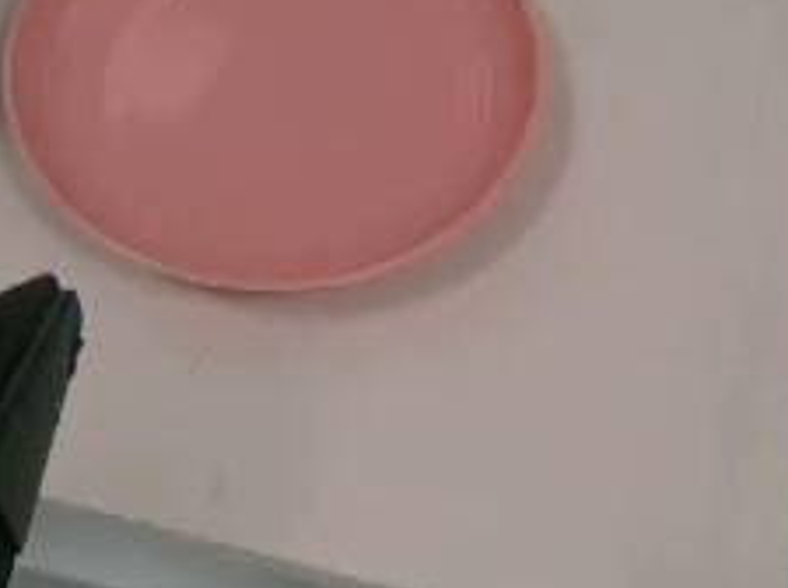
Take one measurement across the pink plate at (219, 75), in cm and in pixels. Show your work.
Real span ≈ 16.8 cm
Edge pixels: (5, 75), (541, 75)
Span in pixels = 541 - 5 = 536 px
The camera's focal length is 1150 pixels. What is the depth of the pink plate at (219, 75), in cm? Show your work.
Depth = focal length * real span / span in pixels = 1150 * 16.8 / 536 = 36.0 cm
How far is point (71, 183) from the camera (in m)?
0.352
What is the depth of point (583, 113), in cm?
37.0
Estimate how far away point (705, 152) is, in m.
0.366
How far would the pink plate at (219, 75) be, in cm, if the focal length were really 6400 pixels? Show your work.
Depth = focal length * real span / span in pixels = 6400 * 16.8 / 536 = 200.6 cm
